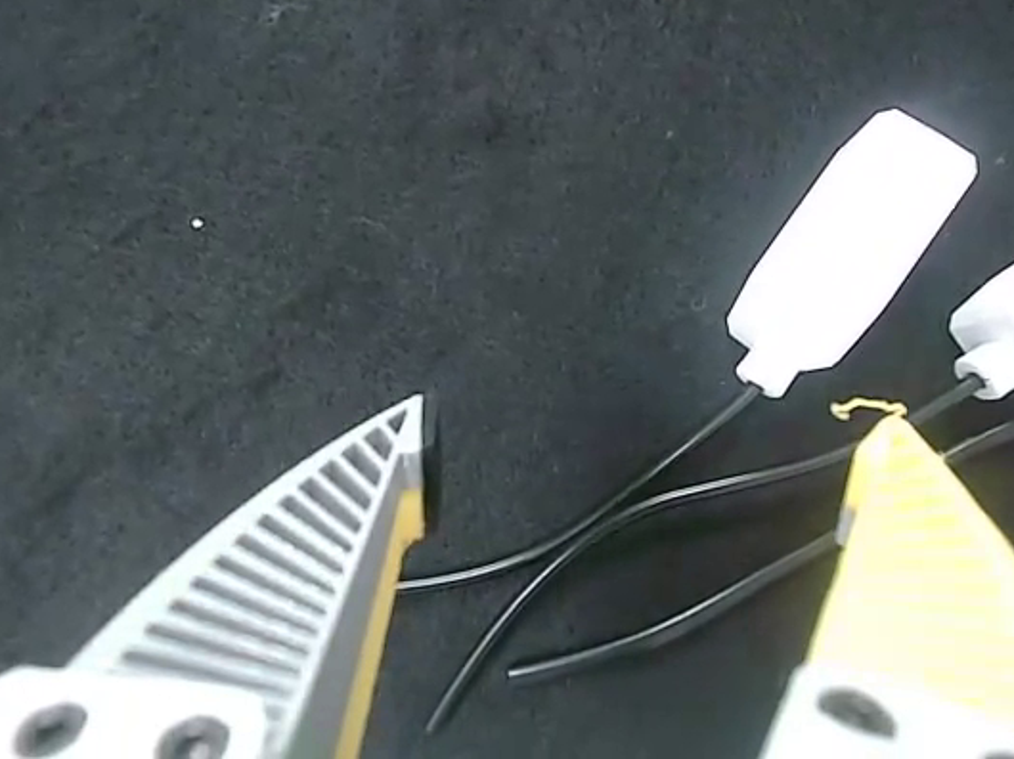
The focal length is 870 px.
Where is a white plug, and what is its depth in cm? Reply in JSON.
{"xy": [888, 190], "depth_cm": 16.2}
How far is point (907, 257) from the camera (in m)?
0.16
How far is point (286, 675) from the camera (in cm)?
8.1
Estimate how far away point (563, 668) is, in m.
0.18
